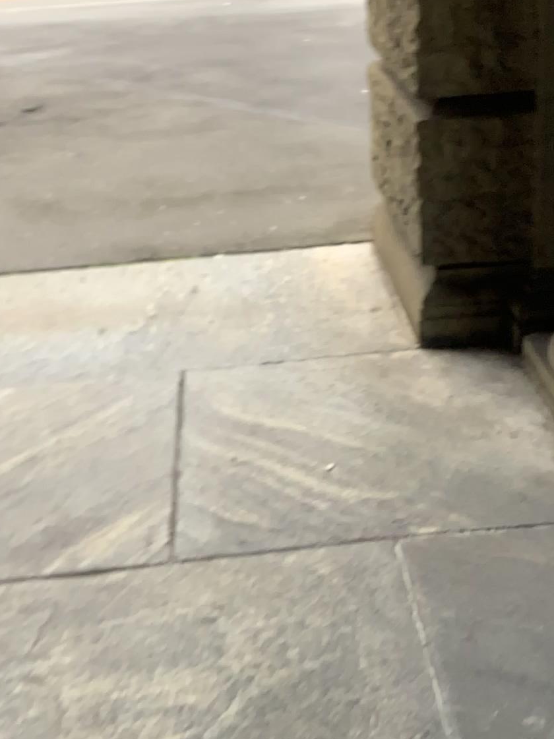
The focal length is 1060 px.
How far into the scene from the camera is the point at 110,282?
3.91m

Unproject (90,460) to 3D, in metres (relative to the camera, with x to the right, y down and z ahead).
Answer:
(-0.48, 0.23, 2.79)

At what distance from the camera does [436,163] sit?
3.03 metres

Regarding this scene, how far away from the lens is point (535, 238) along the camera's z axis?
123 inches

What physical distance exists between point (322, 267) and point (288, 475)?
1372mm

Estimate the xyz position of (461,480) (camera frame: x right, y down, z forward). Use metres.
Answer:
(0.44, 0.27, 2.58)

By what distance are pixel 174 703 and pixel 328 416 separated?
3.46 ft

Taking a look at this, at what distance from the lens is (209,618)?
2.22 metres

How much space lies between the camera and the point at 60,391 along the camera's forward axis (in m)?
3.15

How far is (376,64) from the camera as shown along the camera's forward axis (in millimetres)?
3164

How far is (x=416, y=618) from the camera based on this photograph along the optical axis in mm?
2169

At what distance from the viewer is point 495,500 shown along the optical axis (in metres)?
2.50

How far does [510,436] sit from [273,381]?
72 centimetres

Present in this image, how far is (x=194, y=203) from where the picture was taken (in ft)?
15.3

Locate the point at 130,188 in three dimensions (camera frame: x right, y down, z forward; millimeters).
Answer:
(-679, -833, 4880)
